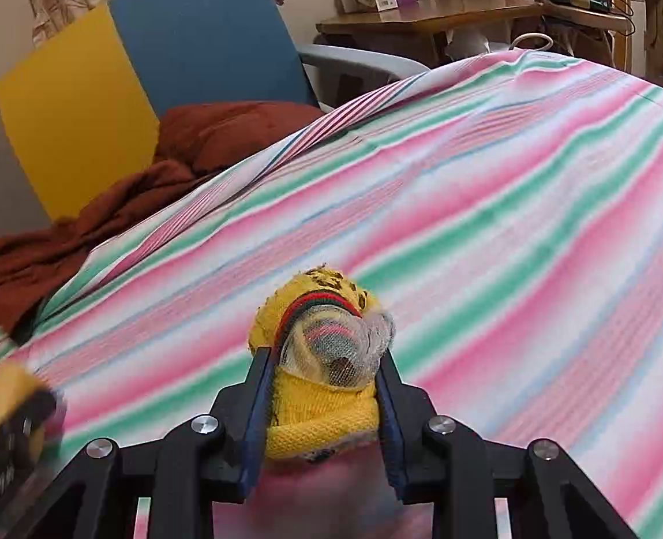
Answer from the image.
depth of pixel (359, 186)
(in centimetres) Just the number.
25.3

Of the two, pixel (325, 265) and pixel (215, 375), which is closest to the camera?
pixel (215, 375)

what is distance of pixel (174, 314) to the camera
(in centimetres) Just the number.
21.1

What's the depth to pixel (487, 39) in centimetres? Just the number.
73.8

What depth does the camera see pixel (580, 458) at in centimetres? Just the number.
9.3

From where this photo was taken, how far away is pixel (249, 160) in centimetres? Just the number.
30.0

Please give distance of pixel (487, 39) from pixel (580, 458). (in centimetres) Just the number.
99.5

